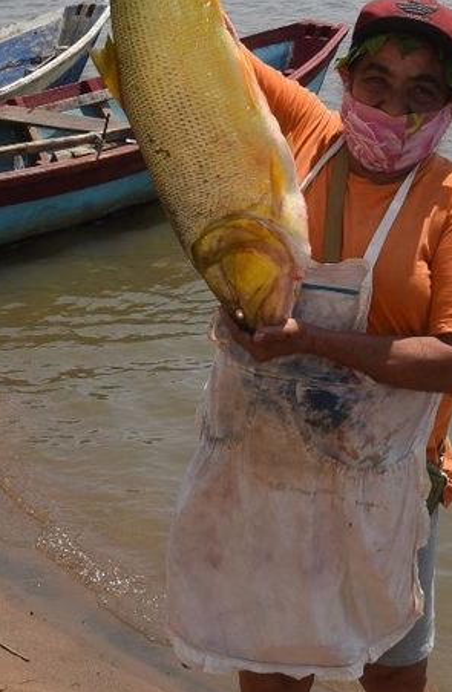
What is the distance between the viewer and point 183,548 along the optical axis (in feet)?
9.94

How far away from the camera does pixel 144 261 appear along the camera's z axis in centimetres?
1018

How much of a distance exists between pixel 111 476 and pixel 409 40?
4.26 m

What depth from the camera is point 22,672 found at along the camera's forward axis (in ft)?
15.6

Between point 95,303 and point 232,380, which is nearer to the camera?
point 232,380

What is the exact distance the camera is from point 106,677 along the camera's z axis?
15.9 feet

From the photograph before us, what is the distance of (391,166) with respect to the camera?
2.78 metres

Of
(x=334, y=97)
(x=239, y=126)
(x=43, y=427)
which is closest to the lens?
(x=239, y=126)

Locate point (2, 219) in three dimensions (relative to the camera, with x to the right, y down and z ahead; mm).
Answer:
(-1730, -978, 9946)

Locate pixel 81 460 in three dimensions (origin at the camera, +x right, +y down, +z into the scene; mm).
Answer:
(-767, 607, 6875)

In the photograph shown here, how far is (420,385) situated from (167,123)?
750mm

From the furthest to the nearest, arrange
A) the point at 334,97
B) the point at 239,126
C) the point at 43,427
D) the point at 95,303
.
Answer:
the point at 334,97 → the point at 95,303 → the point at 43,427 → the point at 239,126

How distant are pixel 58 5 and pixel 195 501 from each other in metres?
18.1

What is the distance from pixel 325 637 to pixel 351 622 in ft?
0.23

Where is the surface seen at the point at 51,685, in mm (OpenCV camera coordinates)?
(-634, 1230, 4698)

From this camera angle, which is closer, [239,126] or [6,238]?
[239,126]

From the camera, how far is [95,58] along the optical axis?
2.64 metres

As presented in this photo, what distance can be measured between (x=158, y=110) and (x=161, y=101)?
0.02m

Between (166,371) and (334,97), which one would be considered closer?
(166,371)

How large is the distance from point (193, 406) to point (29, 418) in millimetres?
953

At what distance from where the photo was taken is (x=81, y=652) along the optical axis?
501cm

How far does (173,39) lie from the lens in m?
2.60

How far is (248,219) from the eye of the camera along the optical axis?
259cm
